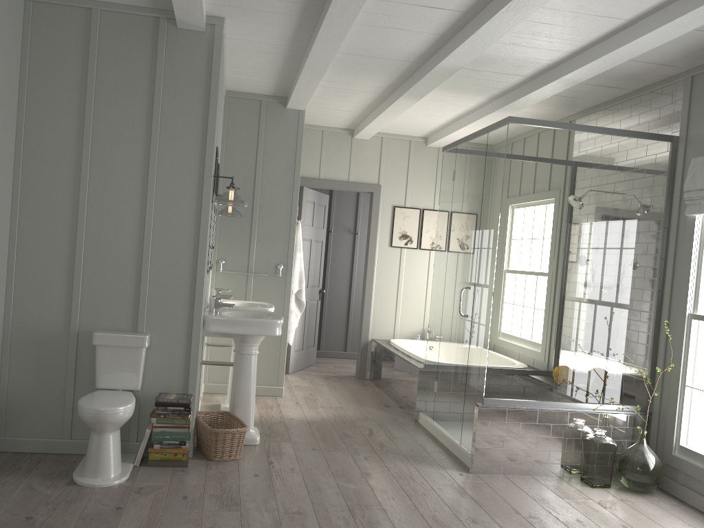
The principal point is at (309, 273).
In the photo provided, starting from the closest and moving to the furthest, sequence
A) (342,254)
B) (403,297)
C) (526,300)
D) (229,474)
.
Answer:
(229,474) < (526,300) < (403,297) < (342,254)

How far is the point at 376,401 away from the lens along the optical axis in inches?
229

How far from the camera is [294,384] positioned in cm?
630

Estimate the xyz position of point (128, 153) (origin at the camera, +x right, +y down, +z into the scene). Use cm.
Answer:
(-111, -74, 375)

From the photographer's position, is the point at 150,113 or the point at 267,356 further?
the point at 267,356

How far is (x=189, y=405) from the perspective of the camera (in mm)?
3683

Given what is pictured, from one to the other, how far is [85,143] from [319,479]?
2488mm

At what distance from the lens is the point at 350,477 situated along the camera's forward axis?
12.3ft

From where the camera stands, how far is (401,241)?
6.86m

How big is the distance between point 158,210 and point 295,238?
6.76ft

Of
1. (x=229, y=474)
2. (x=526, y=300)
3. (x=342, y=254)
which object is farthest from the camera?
(x=342, y=254)

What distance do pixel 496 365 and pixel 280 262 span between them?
234 centimetres

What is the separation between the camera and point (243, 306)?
4.84 metres

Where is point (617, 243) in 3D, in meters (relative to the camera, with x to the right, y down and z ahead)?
(2.08, -0.21, 4.12)

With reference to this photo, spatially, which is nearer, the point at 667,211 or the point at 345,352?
the point at 667,211

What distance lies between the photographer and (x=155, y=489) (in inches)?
131

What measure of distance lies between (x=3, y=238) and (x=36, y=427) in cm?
118

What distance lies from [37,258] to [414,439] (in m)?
2.99

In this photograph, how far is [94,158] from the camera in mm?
3724

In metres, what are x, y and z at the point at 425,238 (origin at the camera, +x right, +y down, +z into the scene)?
(1.32, -0.39, 6.90)

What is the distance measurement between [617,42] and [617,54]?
10cm

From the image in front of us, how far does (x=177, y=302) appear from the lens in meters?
3.83

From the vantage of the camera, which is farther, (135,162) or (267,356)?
(267,356)
